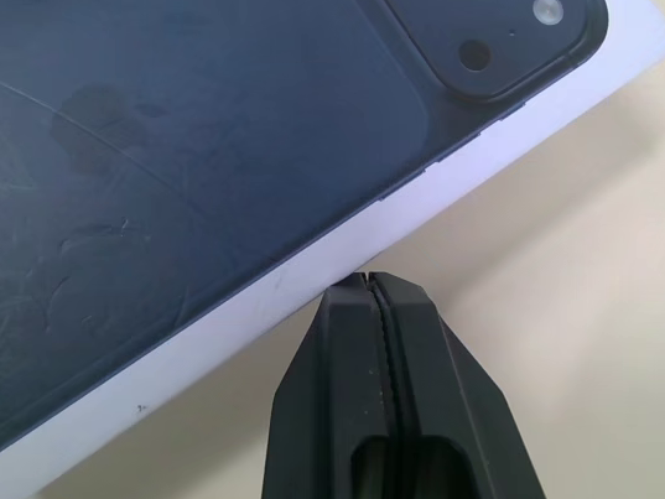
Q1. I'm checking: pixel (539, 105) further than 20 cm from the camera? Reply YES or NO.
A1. NO

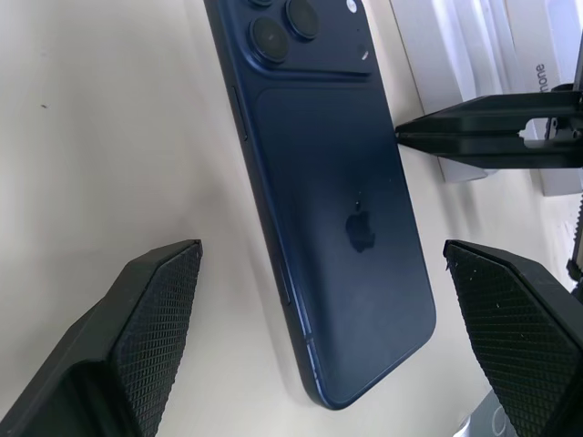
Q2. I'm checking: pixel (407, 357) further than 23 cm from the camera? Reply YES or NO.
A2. NO

